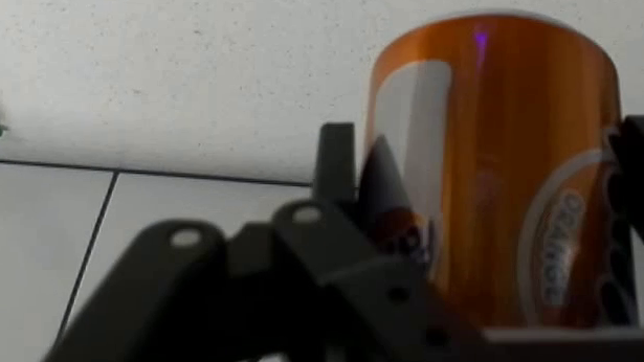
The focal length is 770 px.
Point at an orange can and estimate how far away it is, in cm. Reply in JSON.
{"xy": [510, 108], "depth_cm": 14.9}
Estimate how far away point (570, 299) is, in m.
0.133
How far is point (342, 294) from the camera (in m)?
0.097
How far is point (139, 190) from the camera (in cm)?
70.3
